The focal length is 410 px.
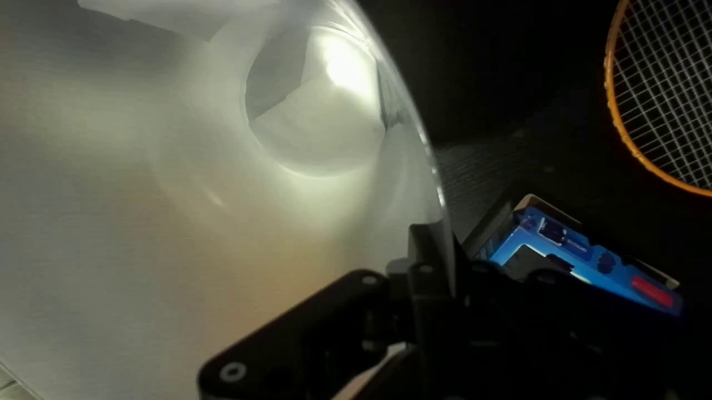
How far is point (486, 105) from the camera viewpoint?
41.9cm

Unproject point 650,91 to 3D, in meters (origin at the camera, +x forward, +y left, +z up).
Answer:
(0.378, -0.271, 0.102)

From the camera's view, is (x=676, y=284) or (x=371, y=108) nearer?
(x=371, y=108)

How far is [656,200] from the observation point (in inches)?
16.61

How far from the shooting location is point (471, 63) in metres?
0.41

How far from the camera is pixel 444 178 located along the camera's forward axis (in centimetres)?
46.3

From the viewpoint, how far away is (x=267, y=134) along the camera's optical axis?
0.42 meters

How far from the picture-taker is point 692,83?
369 millimetres

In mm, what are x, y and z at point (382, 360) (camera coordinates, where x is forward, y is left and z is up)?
(123, -8, -48)

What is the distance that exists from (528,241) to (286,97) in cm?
28.9

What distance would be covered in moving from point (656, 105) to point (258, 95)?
37.7 cm

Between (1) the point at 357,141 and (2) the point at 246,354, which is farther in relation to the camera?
(1) the point at 357,141

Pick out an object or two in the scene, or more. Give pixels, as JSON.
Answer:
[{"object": "clear bin", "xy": [266, 234]}]

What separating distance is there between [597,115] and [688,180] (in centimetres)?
11.3

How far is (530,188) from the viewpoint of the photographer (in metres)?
0.45

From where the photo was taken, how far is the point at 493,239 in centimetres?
45.8

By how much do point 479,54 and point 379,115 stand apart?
114 millimetres

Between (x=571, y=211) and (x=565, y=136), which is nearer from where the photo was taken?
(x=565, y=136)
